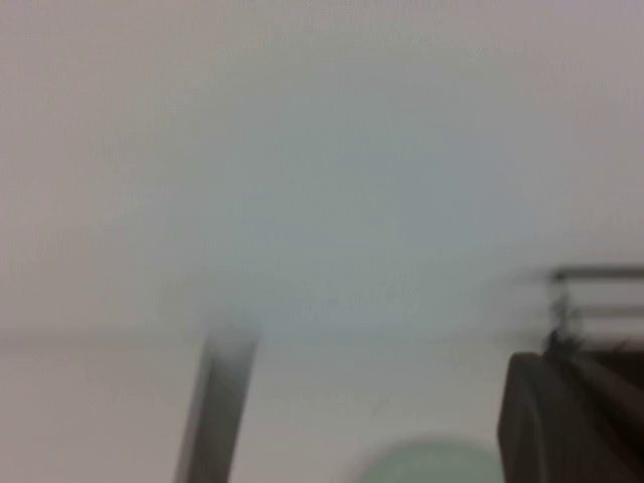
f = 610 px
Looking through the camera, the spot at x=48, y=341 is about 28.6 inches away.
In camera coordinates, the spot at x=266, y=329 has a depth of 27.2 inches.
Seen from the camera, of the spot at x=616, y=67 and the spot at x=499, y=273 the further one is the spot at x=499, y=273.
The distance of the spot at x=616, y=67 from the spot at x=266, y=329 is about 16.8 inches.
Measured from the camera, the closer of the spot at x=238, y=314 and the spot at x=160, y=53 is the spot at x=160, y=53.
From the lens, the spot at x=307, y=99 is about 19.4 inches away.
